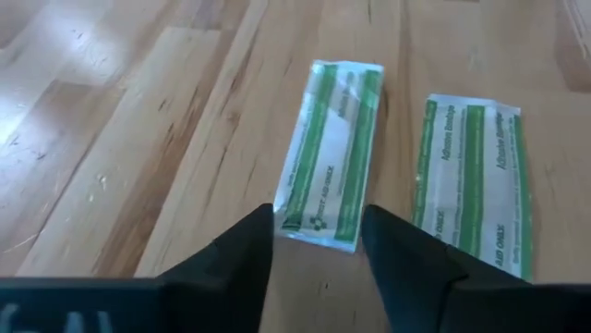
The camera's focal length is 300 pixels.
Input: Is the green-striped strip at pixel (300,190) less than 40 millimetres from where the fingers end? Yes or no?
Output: Yes
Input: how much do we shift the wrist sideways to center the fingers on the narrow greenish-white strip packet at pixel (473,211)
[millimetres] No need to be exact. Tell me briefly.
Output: Around 43 millimetres to the right.
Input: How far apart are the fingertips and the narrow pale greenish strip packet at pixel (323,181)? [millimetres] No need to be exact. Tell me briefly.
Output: I'd put it at 19 millimetres.
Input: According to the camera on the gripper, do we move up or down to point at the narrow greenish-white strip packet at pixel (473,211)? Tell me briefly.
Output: Up, toward the narrow greenish-white strip packet at pixel (473,211).
